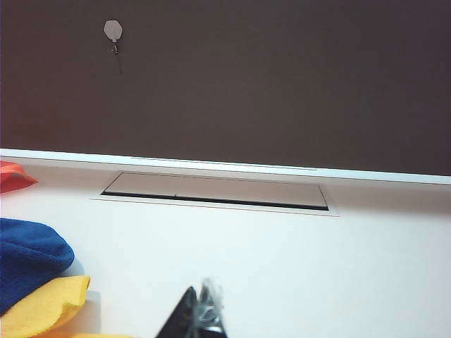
Q1. Are the gripper fingertips closer than 40 cm to the yellow cloth at [42, 306]? True or false?
A1. True

